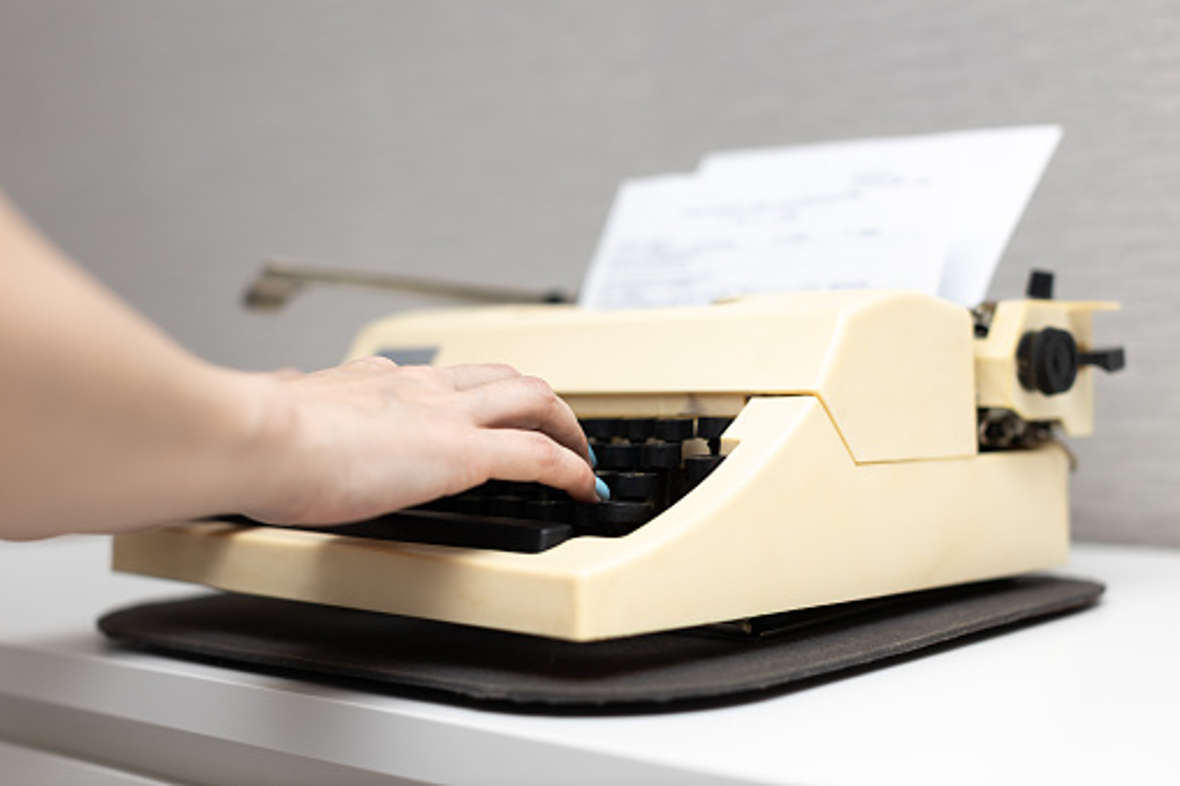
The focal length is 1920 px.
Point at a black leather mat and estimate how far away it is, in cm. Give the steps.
Location: (587, 666)
Opposite edges: (114, 638), (1102, 590)
Apparent size = √((1102 − 114)² + (638 − 590)²) = 989 px
Real size ≈ 33.2 cm
Depth = focal length × real size ÷ apparent size = 1920 × 33.2 ÷ 989 = 64.5 cm
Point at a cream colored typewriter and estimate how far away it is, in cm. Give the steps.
Location: (712, 464)
Opposite edges: (114, 562), (1116, 367)
Apparent size = √((1116 − 114)² + (562 − 367)²) = 1021 px
Real size ≈ 36.4 cm
Depth = focal length × real size ÷ apparent size = 1920 × 36.4 ÷ 1021 = 68.5 cm
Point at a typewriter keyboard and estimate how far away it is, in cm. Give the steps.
Location: (555, 515)
Opposite edges: (314, 529), (717, 446)
Apparent size = √((717 − 314)² + (529 − 446)²) = 411 px
Real size ≈ 14.0 cm
Depth = focal length × real size ÷ apparent size = 1920 × 14.0 ÷ 411 = 65.4 cm
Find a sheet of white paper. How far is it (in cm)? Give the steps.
Location: (821, 219)
Opposite edges: (594, 260), (1035, 186)
Apparent size = √((1035 − 594)² + (260 − 186)²) = 447 px
Real size ≈ 20.0 cm
Depth = focal length × real size ÷ apparent size = 1920 × 20.0 ÷ 447 = 85.9 cm
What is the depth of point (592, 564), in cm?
58.6
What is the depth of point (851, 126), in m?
1.031
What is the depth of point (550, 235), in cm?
118.3
